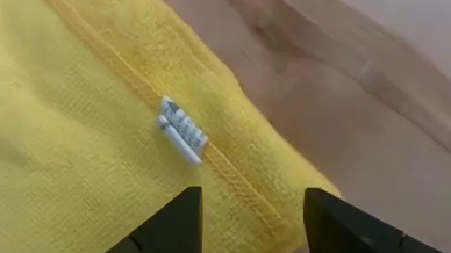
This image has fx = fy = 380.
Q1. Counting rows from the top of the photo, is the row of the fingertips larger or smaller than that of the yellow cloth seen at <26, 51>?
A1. larger

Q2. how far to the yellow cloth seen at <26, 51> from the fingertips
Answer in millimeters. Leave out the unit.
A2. 105

